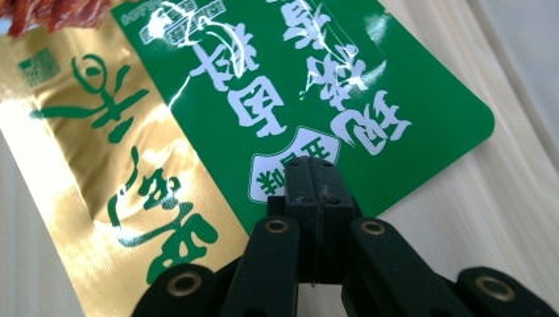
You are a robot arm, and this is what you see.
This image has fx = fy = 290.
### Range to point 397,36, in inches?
5.2

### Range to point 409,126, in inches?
4.7

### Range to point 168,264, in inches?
4.1

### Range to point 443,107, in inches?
4.8

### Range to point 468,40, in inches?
5.3

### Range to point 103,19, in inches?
5.0

